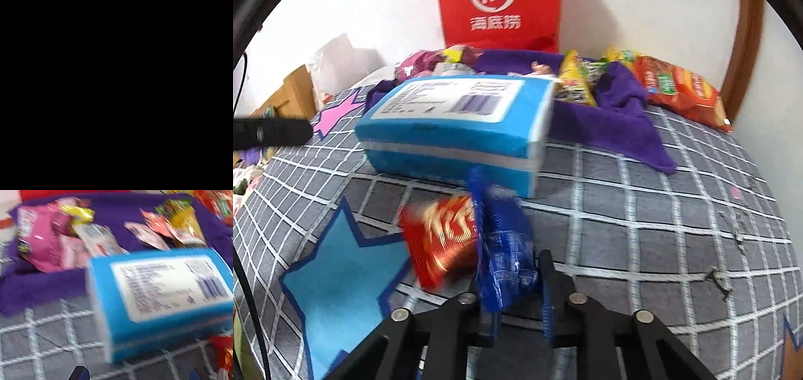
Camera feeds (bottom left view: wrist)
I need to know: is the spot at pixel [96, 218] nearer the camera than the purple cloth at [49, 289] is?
no
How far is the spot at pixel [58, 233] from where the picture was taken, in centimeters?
23.4 cm
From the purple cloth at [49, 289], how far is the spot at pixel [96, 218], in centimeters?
18.2 cm
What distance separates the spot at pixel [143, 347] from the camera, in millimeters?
177 mm
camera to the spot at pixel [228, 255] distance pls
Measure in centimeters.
30.1 cm
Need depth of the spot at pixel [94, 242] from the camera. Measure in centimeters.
24.3 cm
